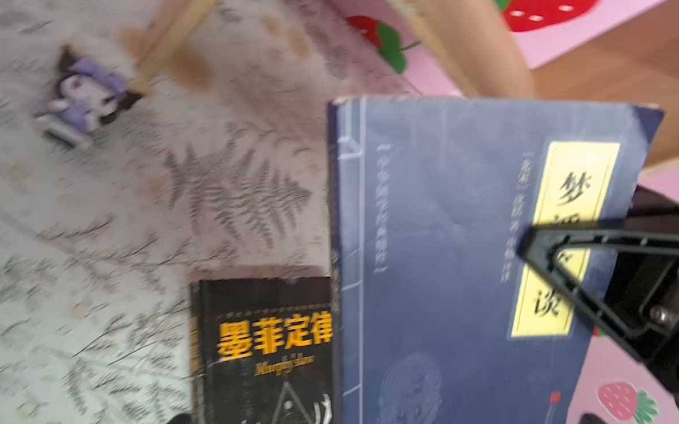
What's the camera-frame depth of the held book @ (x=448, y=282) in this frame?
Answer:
16.1 cm
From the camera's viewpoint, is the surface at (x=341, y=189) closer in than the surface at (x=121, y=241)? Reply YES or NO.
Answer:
YES
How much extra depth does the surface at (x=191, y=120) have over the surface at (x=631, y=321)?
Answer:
20.4 cm
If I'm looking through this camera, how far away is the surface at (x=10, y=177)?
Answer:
26.4 cm
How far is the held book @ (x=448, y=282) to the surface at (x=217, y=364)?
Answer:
21.1 cm
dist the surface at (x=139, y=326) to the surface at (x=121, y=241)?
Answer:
5.8 cm
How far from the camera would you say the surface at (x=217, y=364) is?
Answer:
30.2 cm
